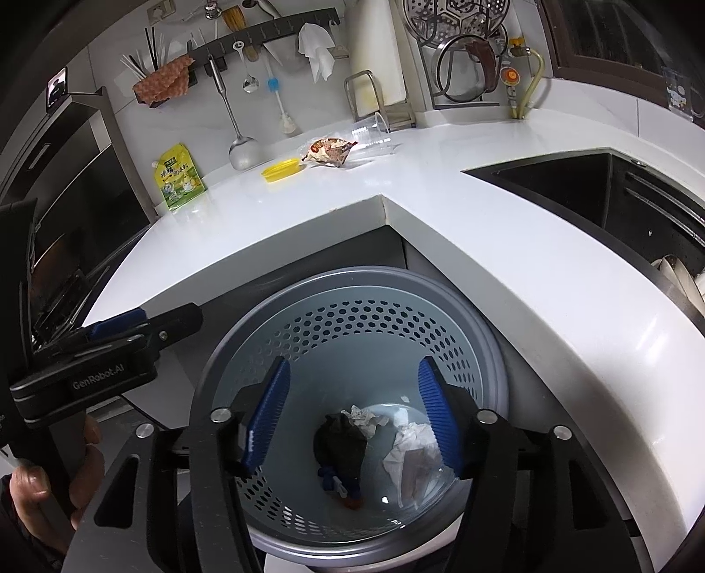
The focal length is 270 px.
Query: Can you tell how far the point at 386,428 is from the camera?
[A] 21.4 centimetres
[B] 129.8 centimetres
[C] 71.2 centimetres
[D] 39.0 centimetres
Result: D
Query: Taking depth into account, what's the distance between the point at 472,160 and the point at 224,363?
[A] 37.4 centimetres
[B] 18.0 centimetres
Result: A
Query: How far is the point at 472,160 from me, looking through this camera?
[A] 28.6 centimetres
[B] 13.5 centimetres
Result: A
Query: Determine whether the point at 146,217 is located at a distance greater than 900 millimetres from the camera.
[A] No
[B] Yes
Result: A
